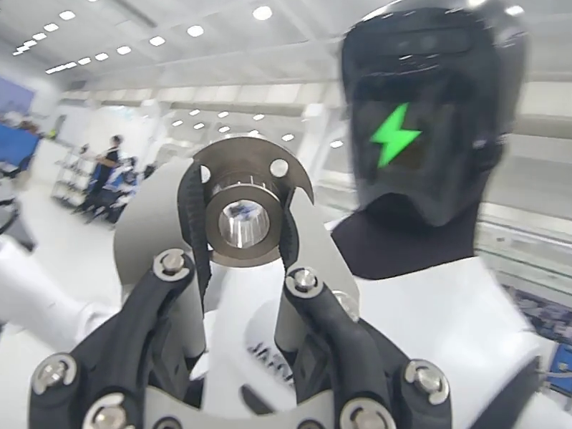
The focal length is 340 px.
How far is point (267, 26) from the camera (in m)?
6.21
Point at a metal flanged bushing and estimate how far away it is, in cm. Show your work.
Pixel: (251, 177)
Endpoints: (248, 137), (267, 262)
Size in pixels = sqrt((267 - 248)^2 + (262 - 137)^2) = 126 px
Real size ≈ 5.1 cm
Distance from the camera = focal length * real size / size in pixels = 340 * 5.1 / 126 = 13.8 cm
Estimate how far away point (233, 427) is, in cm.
6.0
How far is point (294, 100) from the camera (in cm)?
737.4
